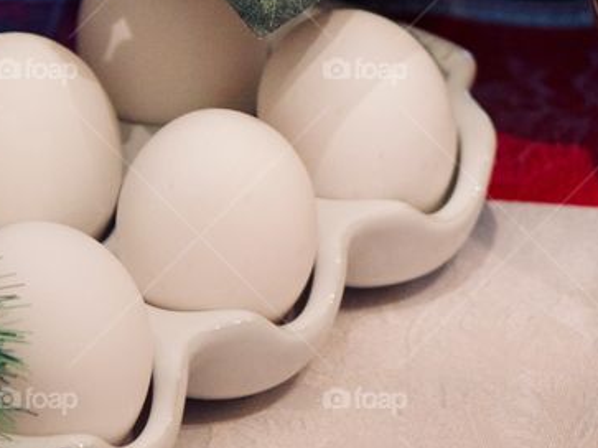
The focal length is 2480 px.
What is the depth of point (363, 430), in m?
0.585
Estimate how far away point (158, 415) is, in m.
0.556
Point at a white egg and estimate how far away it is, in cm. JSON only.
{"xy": [68, 331], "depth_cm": 53.7}
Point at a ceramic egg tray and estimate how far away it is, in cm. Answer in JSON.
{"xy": [264, 341], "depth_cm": 57.6}
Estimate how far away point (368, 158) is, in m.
0.607
